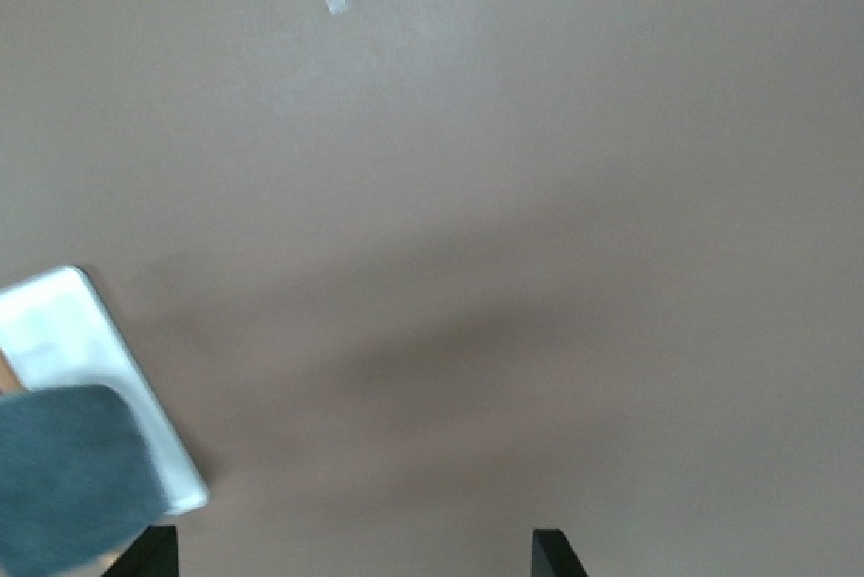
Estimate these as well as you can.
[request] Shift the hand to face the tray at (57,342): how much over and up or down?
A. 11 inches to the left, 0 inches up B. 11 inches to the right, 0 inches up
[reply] A
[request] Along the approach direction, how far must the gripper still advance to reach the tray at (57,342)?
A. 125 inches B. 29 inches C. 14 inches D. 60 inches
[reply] C
